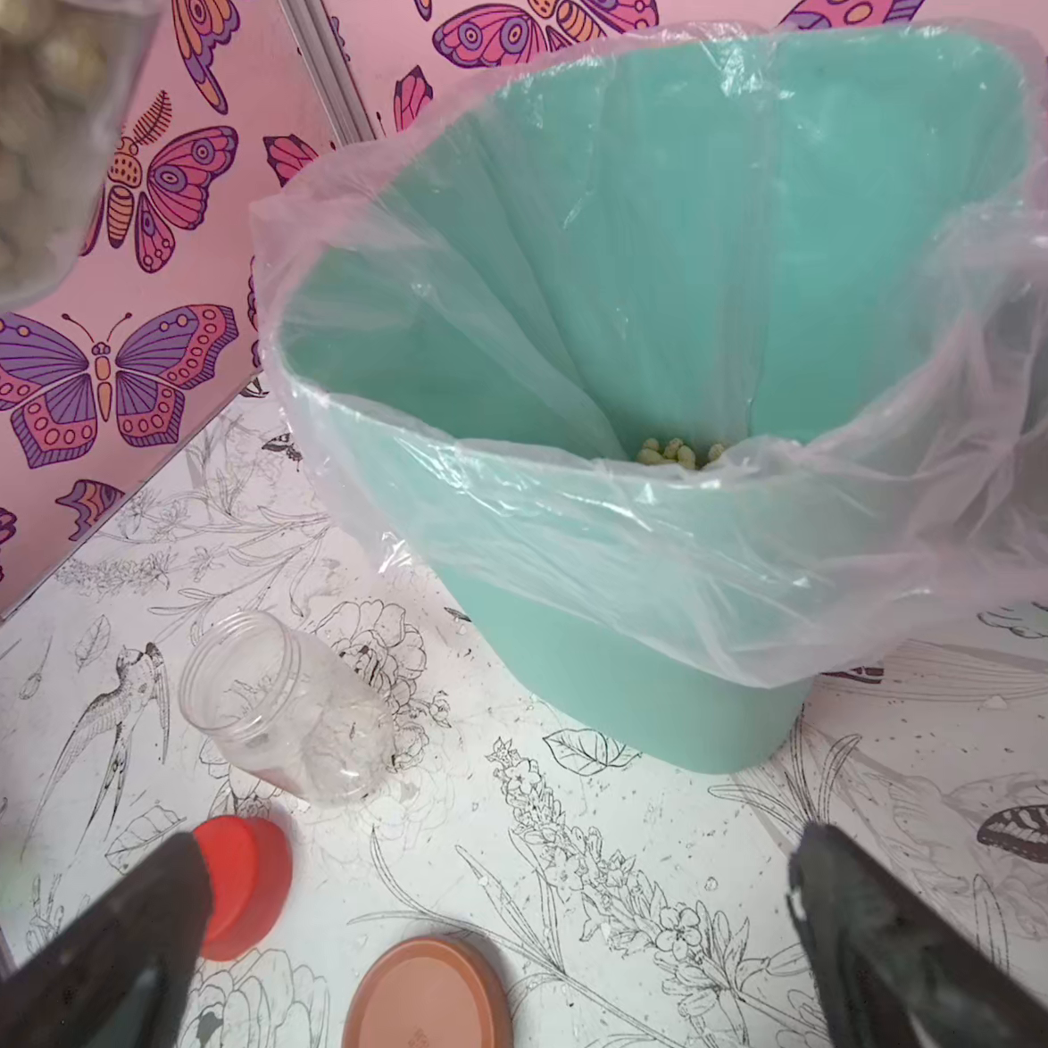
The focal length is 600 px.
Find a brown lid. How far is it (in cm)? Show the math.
Location: (428, 1015)
Edge pixels: (352, 1003), (506, 1003)
Apparent span = 506 - 352 = 154 px
Physical span ≈ 7.9 cm
Depth = focal length × physical span / apparent span = 600 × 7.9 / 154 = 30.8 cm
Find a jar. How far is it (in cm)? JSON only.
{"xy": [291, 718], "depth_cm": 30.4}
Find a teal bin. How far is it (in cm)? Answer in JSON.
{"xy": [642, 249], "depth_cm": 31.5}
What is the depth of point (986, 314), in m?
0.12
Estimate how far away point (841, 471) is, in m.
0.12
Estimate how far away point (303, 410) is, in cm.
19.0
